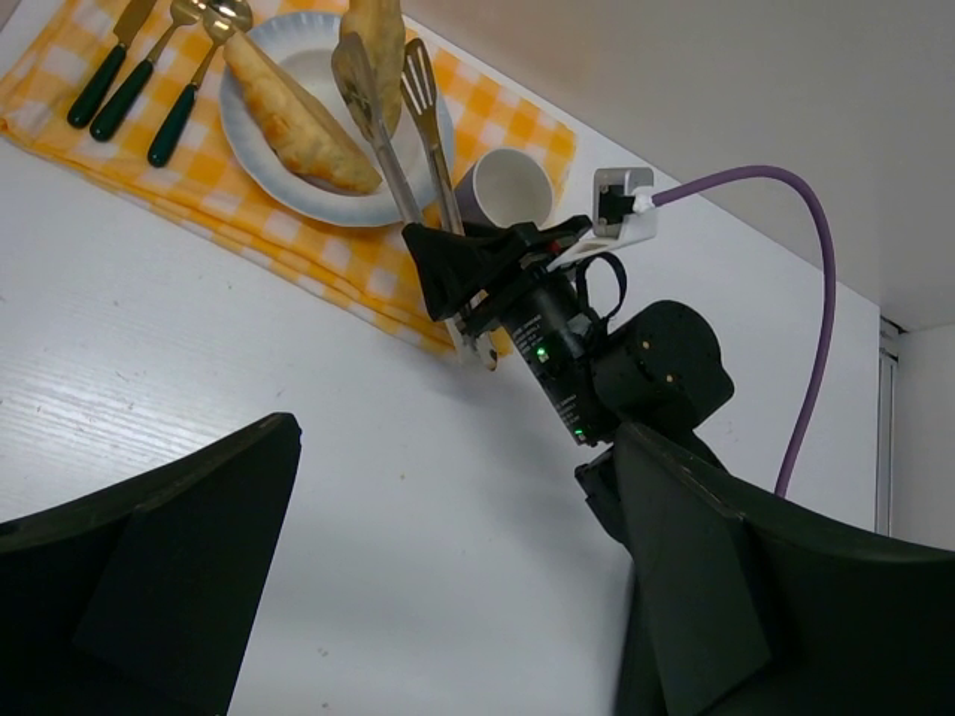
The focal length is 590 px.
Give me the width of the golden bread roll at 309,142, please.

About 2.2 inches

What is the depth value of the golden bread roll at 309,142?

About 18.2 inches

